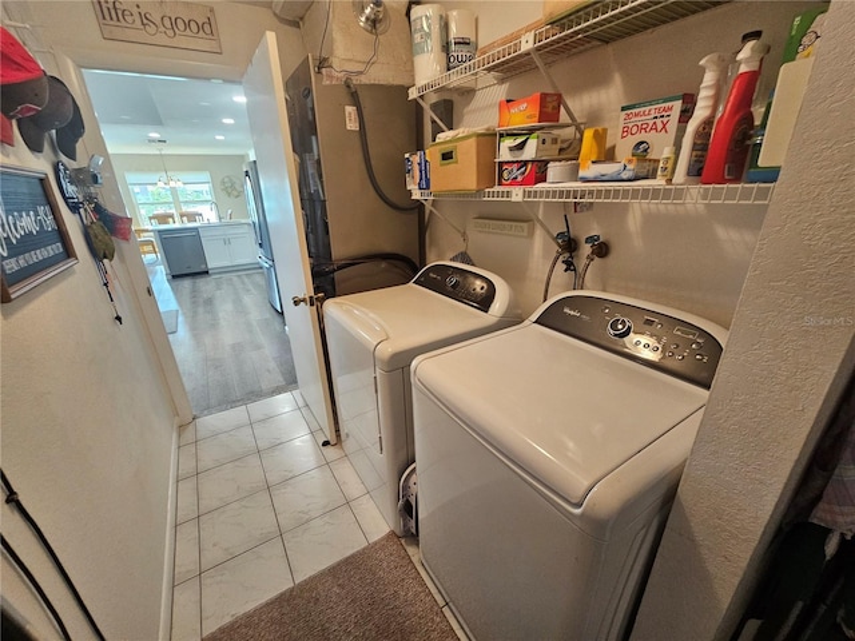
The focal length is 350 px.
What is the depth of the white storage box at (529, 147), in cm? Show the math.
Endpoints: (498, 149), (561, 143)
Physical size ≈ 20.0 cm
Size in the image = sqrt((561 - 498)^2 + (149 - 143)^2) = 63 px
Distance from the camera = focal length * physical size / size in the image = 350 * 20.0 / 63 = 111.1 cm
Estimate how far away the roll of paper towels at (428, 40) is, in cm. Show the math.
Endpoints: (427, 4), (431, 81)
Physical size ≈ 31.9 cm
Size in the image = sqrt((431 - 427)^2 + (81 - 4)^2) = 77 px
Distance from the camera = focal length * physical size / size in the image = 350 * 31.9 / 77 = 145.0 cm
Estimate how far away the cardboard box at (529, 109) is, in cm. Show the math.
Endpoints: (498, 111), (561, 106)
Physical size ≈ 19.7 cm
Size in the image = sqrt((561 - 498)^2 + (111 - 106)^2) = 63 px
Distance from the camera = focal length * physical size / size in the image = 350 * 19.7 / 63 = 109.4 cm
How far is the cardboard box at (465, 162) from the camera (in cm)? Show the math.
Endpoints: (426, 156), (496, 156)
Physical size ≈ 24.9 cm
Size in the image = 496 - 426 = 70 px
Distance from the camera = focal length * physical size / size in the image = 350 * 24.9 / 70 = 124.5 cm
